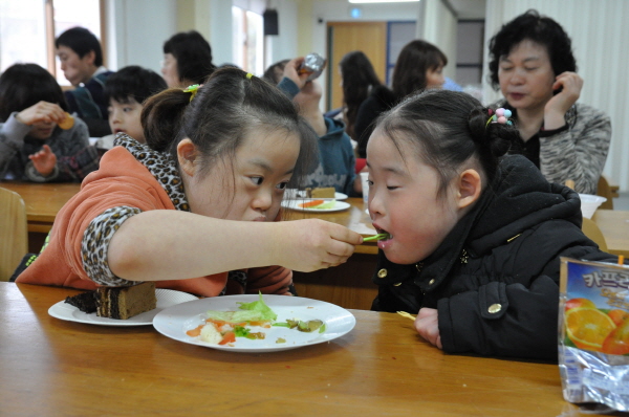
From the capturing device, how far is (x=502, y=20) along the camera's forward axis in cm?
675

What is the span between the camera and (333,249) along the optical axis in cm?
96

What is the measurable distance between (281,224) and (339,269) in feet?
3.62

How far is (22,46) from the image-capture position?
515 centimetres

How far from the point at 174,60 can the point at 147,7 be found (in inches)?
129

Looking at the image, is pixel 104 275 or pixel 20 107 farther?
pixel 20 107

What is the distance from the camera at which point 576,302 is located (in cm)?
72

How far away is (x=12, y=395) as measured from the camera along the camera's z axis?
693mm

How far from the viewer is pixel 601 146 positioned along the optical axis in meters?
2.58

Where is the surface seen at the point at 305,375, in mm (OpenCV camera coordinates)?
(-12, 219, 774)

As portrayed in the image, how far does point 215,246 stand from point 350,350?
0.25 metres

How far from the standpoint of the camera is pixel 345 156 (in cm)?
298

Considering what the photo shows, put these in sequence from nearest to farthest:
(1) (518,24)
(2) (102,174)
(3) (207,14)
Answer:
(2) (102,174) → (1) (518,24) → (3) (207,14)

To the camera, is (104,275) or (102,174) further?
(102,174)

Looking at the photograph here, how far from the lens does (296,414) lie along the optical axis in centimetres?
67

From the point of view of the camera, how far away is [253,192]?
3.82ft

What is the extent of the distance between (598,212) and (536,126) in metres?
0.53

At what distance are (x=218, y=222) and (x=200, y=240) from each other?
0.13ft

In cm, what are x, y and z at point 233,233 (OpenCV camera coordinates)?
(-12, 4, 90)

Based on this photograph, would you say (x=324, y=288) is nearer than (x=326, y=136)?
Yes

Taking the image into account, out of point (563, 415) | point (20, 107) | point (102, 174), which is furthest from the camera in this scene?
point (20, 107)

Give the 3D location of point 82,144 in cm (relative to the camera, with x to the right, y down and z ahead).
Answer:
(-125, -35, 318)

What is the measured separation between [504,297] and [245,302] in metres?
0.44
